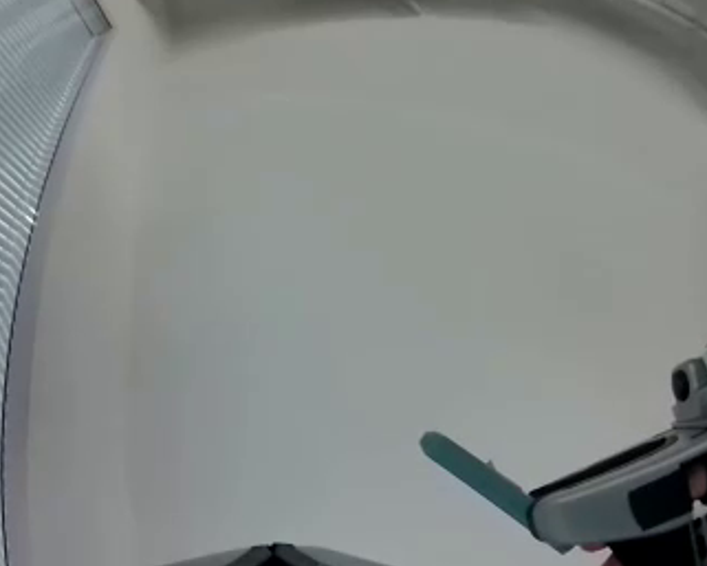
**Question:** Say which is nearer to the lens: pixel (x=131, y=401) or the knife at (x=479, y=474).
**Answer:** the knife at (x=479, y=474)

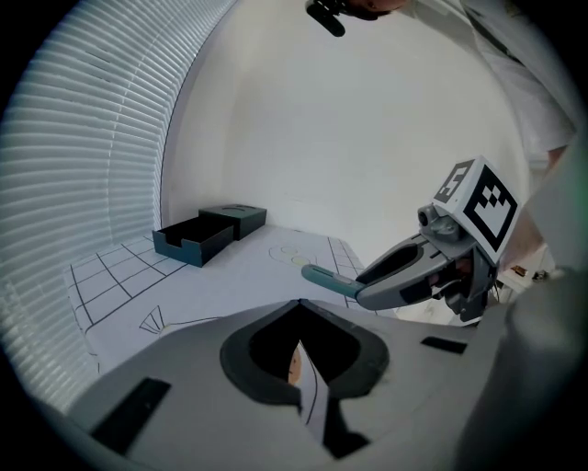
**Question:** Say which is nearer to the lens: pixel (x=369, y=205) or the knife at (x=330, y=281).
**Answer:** the knife at (x=330, y=281)

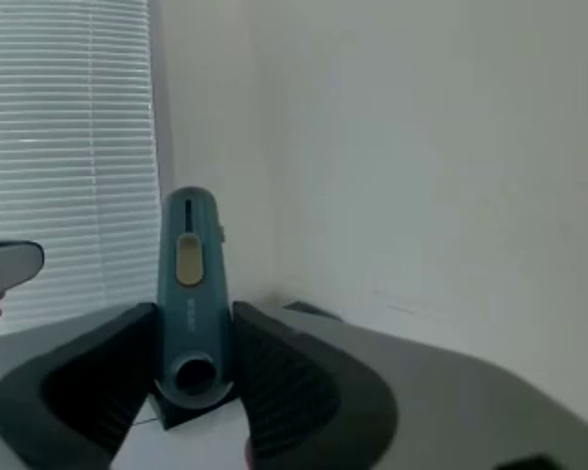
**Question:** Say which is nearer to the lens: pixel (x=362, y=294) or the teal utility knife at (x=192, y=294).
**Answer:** the teal utility knife at (x=192, y=294)

